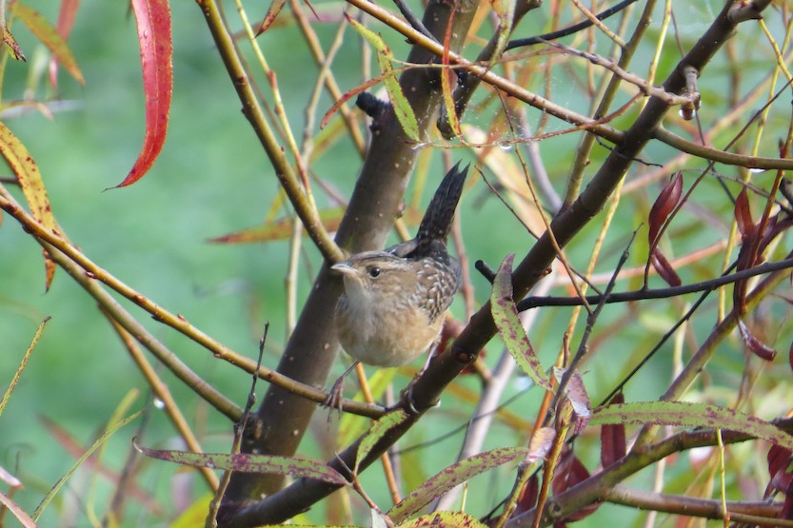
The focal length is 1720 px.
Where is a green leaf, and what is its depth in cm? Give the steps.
Pixel: (514, 325)
Edges: (496, 271), (544, 388)
Size in the image = sqrt((544 - 496)^2 + (388 - 271)^2) = 126 px
Real size: about 4.7 cm
Depth = focal length * real size / size in the image = 1720 * 4.7 / 126 = 64.2 cm
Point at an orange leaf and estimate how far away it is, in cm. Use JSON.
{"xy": [144, 13], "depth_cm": 60.7}
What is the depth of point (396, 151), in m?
0.861
